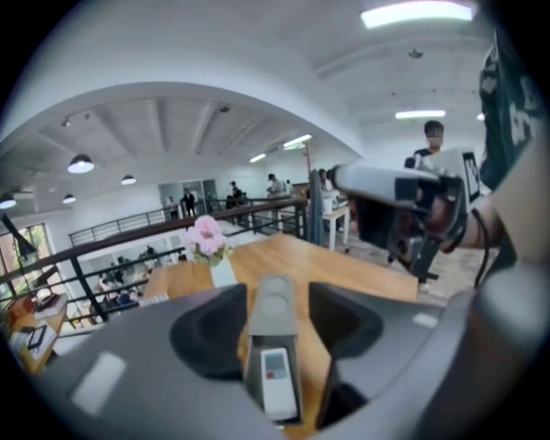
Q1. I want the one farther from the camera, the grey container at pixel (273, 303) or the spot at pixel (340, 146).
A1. the spot at pixel (340, 146)

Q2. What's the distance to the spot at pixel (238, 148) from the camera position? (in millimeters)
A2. around 4752 mm

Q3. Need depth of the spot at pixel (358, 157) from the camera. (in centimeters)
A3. around 356.0 cm

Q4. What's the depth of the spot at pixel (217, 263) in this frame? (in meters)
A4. around 0.358 m

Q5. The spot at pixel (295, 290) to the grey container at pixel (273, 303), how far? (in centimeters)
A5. around 16.2 cm

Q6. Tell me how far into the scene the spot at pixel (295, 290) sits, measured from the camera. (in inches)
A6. around 19.2 in

